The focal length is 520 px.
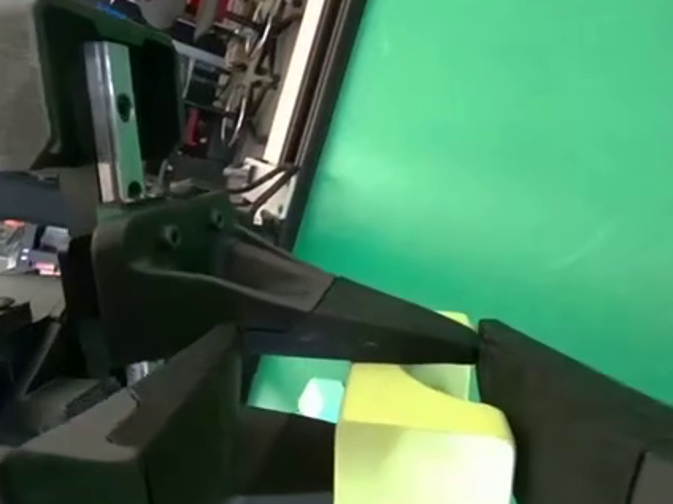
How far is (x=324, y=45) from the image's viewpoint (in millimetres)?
542

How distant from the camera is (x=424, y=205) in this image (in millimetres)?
364

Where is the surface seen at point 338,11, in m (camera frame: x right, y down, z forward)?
(0.001, -0.246, 0.528)

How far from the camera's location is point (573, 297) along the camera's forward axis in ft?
0.824

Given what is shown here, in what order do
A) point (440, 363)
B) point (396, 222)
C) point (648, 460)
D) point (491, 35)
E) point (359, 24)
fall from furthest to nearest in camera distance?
point (359, 24) → point (396, 222) → point (491, 35) → point (440, 363) → point (648, 460)

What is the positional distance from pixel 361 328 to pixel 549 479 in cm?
4.9

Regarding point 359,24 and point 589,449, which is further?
point 359,24

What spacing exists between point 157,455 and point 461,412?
0.053 metres

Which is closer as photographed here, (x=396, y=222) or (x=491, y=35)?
(x=491, y=35)

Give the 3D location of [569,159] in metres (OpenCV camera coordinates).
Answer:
(0.117, -0.047, 0.269)

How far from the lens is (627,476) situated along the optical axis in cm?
6.3

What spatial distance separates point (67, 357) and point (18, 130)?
60 mm

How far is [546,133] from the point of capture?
28.4 centimetres

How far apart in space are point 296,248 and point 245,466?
420 millimetres

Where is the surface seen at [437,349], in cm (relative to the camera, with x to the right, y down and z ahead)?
(2.1, 2.1, 11.3)

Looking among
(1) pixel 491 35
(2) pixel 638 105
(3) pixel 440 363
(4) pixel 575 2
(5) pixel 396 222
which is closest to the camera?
(3) pixel 440 363

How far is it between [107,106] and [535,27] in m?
0.267

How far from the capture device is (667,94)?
232 millimetres

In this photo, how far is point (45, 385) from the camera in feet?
0.410

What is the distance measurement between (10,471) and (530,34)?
0.338 m

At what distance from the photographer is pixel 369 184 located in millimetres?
432

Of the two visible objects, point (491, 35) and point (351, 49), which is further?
point (351, 49)

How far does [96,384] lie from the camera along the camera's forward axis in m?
0.129
